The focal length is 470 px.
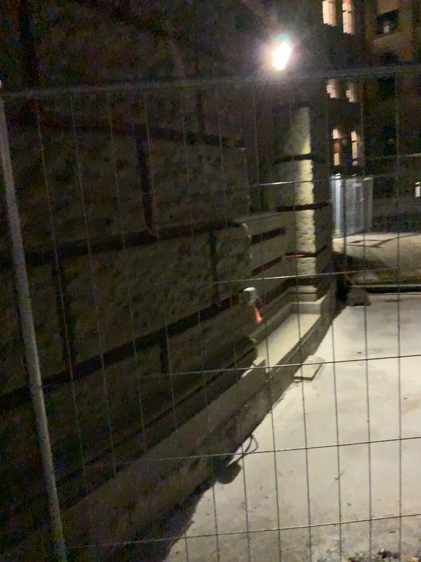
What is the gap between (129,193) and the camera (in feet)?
6.89

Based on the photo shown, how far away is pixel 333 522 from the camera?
2252mm

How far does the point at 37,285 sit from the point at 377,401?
101 inches

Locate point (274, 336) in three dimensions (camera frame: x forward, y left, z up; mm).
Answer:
(4188, -578, -546)

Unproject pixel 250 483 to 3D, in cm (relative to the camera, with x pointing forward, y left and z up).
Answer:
(253, -22, -113)

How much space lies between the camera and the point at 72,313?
75.4 inches

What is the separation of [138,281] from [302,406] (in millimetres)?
1061

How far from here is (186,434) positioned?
8.63 ft

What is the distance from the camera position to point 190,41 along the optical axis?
2.63m

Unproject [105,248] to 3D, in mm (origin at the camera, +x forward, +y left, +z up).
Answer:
(2146, 479, 123)

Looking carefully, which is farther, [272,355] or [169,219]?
[272,355]

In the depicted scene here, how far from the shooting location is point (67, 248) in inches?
76.6

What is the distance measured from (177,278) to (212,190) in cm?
64

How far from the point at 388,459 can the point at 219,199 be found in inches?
71.6

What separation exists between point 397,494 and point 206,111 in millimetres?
2373

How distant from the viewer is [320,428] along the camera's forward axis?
10.4 feet

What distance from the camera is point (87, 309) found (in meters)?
1.92

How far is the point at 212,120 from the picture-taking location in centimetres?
290

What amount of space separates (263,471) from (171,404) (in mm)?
1099
